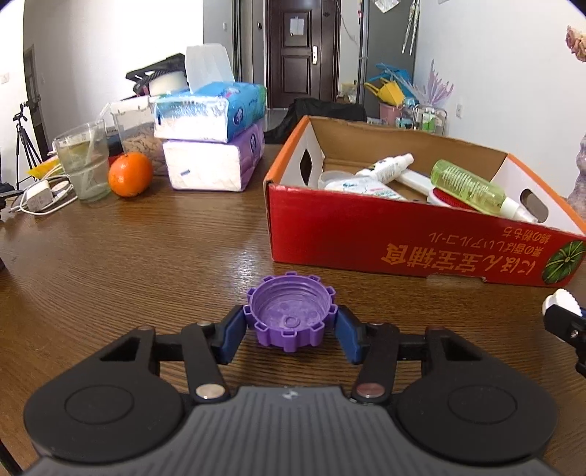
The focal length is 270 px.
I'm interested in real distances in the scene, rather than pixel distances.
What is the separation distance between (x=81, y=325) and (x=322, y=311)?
181 mm

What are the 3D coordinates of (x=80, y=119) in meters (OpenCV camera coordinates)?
(-2.604, -1.542, 2.347)

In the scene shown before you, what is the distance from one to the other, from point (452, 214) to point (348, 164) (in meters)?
0.233

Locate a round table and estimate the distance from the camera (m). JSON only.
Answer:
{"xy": [146, 256], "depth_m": 0.223}

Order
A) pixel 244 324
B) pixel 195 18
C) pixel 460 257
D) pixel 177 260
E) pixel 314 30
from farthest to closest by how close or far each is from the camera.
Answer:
pixel 314 30 → pixel 195 18 → pixel 177 260 → pixel 460 257 → pixel 244 324

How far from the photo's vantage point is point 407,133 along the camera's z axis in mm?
329

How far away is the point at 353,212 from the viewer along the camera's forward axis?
0.173 m

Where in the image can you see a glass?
(84, 161)

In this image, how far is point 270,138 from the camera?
1.382 metres

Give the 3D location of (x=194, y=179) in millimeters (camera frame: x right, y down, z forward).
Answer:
(-115, -78, 305)

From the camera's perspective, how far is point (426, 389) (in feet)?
0.183

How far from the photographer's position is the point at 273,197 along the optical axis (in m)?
0.177

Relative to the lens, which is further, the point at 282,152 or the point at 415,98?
the point at 415,98

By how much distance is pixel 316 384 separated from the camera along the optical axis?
0.139m

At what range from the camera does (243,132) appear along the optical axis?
30.6 cm

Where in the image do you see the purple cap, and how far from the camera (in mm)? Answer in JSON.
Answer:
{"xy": [289, 315], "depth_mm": 150}

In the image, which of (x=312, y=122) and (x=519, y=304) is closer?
(x=519, y=304)

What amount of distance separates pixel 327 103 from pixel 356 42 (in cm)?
297.4

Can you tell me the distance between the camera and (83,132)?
260mm

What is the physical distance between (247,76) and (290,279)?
12.435 ft
